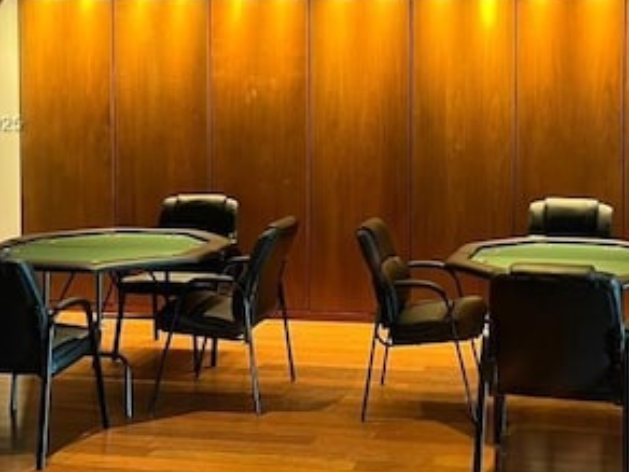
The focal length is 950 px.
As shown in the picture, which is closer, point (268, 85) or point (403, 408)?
point (403, 408)

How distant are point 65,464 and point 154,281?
1778 mm

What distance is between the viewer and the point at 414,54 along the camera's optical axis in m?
6.79

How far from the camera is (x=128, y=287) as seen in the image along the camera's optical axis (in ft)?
20.7

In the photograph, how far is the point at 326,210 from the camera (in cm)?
715

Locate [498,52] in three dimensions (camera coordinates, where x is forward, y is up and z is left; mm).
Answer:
(6623, 1304, -1311)

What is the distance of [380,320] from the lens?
498cm

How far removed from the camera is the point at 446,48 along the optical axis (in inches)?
265

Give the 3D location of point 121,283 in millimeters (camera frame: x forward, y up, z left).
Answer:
(6226, -279, 1188)

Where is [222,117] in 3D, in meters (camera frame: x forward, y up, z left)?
(7.21, 0.89, 0.68)

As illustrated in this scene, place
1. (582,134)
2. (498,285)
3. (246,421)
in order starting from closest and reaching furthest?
1. (498,285)
2. (246,421)
3. (582,134)

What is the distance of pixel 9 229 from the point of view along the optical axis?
764 centimetres

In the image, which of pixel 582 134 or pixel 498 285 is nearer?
pixel 498 285

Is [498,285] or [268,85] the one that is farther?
[268,85]

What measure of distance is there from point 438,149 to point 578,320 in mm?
3099

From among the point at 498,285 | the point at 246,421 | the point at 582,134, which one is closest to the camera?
the point at 498,285

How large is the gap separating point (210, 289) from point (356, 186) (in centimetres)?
178

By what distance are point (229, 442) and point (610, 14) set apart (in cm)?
384

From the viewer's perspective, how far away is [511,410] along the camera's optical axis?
5.22 meters

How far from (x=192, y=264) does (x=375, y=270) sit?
1008 mm

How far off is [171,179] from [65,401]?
223 centimetres

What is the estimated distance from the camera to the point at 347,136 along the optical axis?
701cm

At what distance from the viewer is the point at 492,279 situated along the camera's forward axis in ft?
13.8
